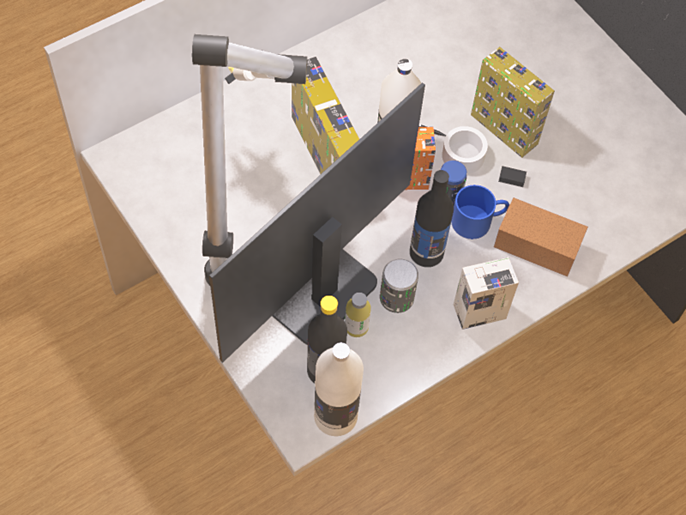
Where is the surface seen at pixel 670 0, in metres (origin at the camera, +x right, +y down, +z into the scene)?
(0.724, -0.568, 2.664)

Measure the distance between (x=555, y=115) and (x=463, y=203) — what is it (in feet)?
1.131

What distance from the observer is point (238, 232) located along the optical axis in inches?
103.27

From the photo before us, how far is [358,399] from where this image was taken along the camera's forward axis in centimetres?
229.2

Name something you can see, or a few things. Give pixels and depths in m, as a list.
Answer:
- block [512,176]: 2.696 m
- bottle [338,390]: 2.198 m

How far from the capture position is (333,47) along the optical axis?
2881mm

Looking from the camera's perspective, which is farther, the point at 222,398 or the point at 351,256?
the point at 222,398

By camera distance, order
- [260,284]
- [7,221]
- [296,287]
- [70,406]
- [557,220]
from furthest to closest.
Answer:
[7,221] > [70,406] > [557,220] > [296,287] > [260,284]

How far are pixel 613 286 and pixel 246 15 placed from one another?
4.424ft

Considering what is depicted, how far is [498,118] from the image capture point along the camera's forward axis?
2.717 m

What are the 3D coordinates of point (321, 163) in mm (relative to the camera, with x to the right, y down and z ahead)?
(-48, -207, 2660)

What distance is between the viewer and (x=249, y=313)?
90.69 inches

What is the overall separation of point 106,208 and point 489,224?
0.958 m

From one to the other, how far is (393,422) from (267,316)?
873mm

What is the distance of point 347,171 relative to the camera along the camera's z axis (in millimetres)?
2239

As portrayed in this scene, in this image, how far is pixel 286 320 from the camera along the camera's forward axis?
8.241 ft

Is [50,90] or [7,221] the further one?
[50,90]

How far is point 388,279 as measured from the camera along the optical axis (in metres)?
2.454
